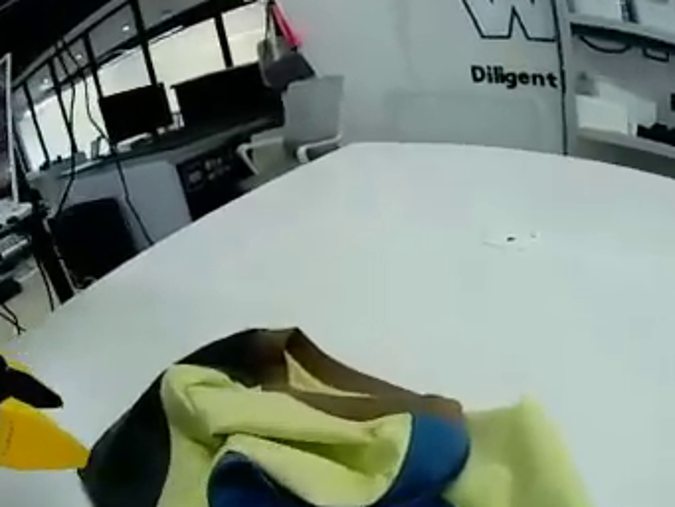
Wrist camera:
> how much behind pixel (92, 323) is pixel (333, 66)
208.3 cm
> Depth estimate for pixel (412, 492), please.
15.9 cm
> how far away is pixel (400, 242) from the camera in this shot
48.6 cm
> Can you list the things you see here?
There is a crumpled multicolored cloth on a white table, a yellow and black gripper, an office chair, a monitor, a desk, shelves and a wall with lettering.
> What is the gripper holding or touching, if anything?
The edge of some crumpled fabric
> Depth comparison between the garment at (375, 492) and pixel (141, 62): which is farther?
pixel (141, 62)
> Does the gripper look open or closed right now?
It's hard to tell, because only part of the gripper shows at the left edge of the photo.
